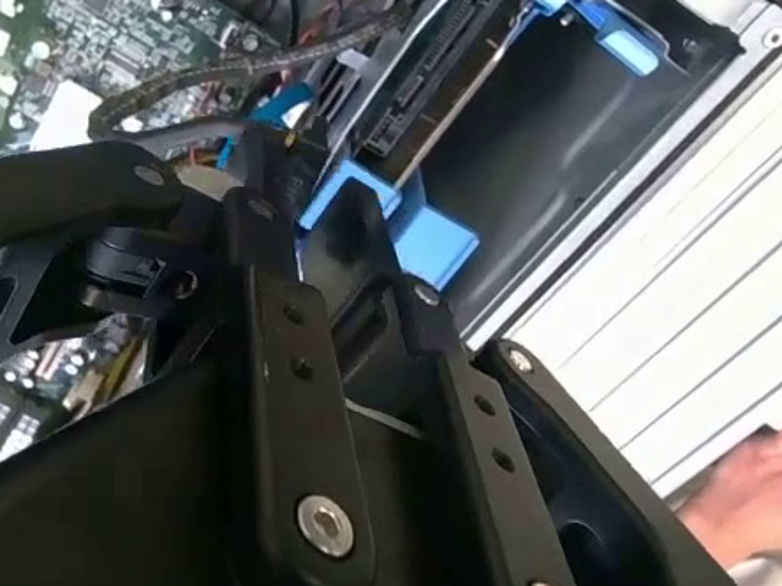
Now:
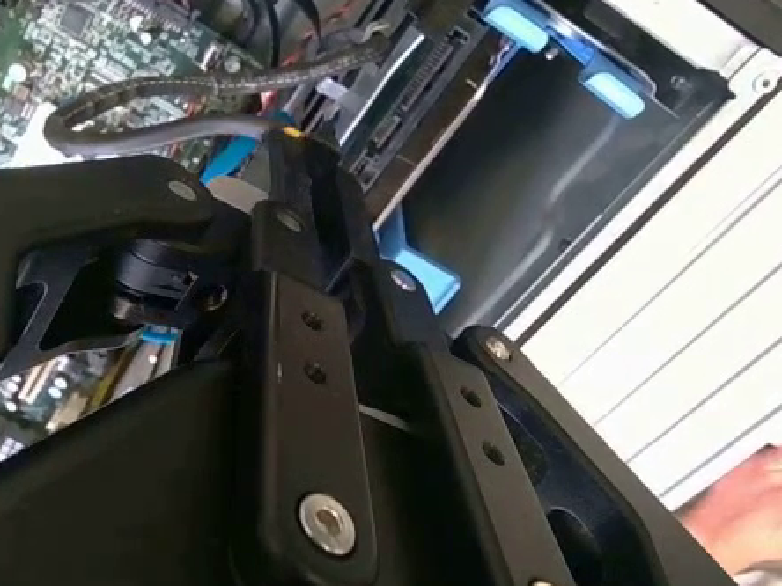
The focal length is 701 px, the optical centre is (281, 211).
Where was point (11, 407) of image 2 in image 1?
[28, 384]
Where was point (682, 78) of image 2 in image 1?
[693, 40]
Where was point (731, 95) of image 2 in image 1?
[742, 50]
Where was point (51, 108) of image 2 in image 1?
[74, 87]
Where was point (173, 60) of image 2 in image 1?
[192, 38]
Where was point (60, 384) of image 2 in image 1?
[77, 361]
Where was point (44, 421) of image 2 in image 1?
[60, 398]
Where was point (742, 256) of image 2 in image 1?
[745, 233]
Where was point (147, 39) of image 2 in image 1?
[167, 17]
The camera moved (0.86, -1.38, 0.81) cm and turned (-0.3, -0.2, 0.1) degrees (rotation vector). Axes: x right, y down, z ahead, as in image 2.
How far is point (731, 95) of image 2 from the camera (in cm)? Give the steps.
Match in image 1: (742, 50)
Lens distortion: small
Corrected for the turn = (742, 50) rotated by (0.3, 0.2, -0.1) degrees = (746, 45)
Parallax in y = 45 − 95 = -50 px
Pixels from centre = 45 − 211 = -166 px
Depth = (focal length × move down − pixels from centre × move ahead) ÷ parallax = (701 × (-1.38) − (-166) × 0.81) ÷ (-50) = (-967.38 − (-134.46)) ÷ (-50) = -832.92 ÷ (-50) = 16.7 cm
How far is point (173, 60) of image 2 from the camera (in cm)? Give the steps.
Match in image 1: (192, 38)
Lens distortion: small
Corrected for the turn = (192, 38) rotated by (0.3, 0.2, -0.1) degrees = (194, 34)
Parallax in y = 34 − 60 = -26 px
Pixels from centre = 34 − 211 = -177 px
Depth = (focal length × move down − pixels from centre × move ahead) ÷ parallax = (701 × (-1.38) − (-177) × 0.81) ÷ (-26) = (-967.38 − (-143.37)) ÷ (-26) = -824.01 ÷ (-26) = 31.7 cm
